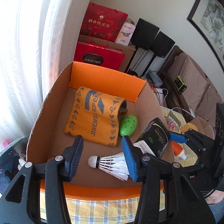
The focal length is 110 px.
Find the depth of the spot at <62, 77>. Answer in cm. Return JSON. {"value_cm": 22.1}
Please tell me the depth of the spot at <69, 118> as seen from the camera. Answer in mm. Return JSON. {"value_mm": 242}
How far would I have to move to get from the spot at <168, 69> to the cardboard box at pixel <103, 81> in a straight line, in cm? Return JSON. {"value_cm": 105.8}
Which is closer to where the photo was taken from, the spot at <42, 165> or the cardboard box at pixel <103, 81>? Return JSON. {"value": "spot at <42, 165>"}
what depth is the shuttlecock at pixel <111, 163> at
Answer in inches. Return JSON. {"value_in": 7.1}
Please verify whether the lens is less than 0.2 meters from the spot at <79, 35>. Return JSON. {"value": false}
